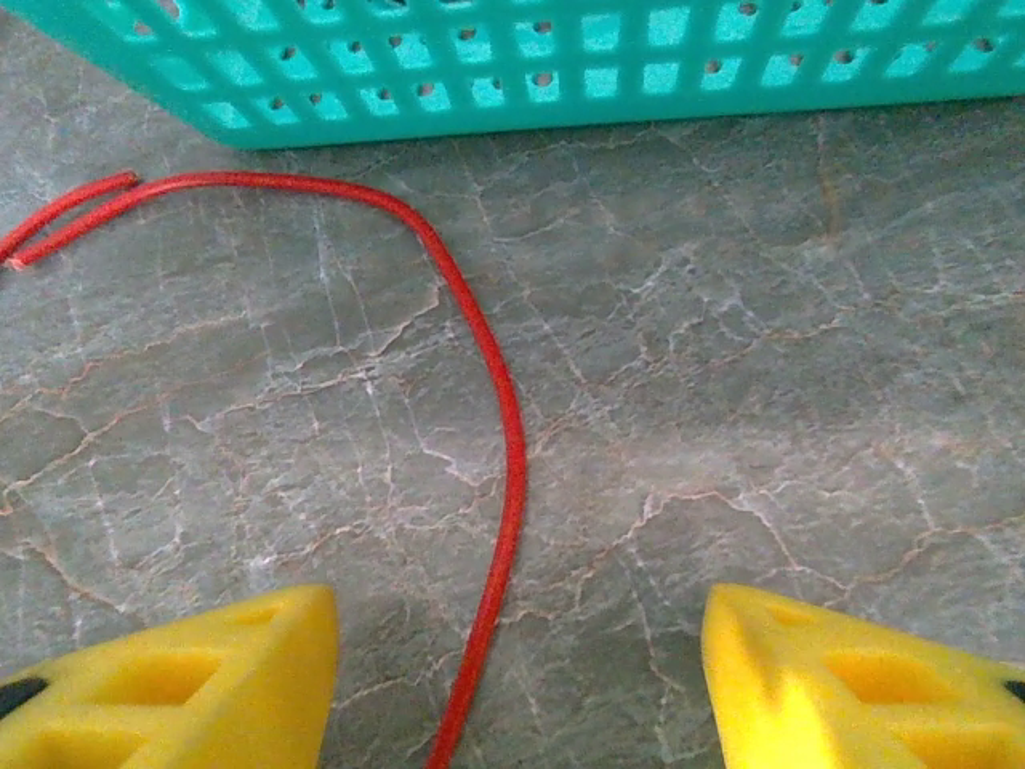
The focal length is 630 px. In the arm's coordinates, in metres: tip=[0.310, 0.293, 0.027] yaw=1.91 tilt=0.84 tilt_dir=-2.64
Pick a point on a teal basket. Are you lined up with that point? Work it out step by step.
Teal basket: pixel (481, 64)
Spot straight below the gripper: (532, 615)
Error right in the picture ≈ -0.003 m
Error up in the picture ≈ 0.088 m
Picture right, in the arm's axes = (cos(yaw), sin(yaw)) = (cos(1.91), sin(1.91)) = (-0.333, 0.943)
Picture up, in the arm's axes = (-sin(yaw), cos(yaw)) = (-0.943, -0.333)
Move = error right × picture right + error up × picture up = -0.003 × (-0.333, 0.943) + 0.088 × (-0.943, -0.333) = (-0.082, -0.032) m
New position = tip + move = (0.310, 0.293) + (-0.082, -0.032) = (0.228, 0.261) m
Length of the move = √((-0.082)² + (-0.032)²) = 0.088 m
Lined up (within 0.02 m)? 0.088 ≥ 0.02, so no
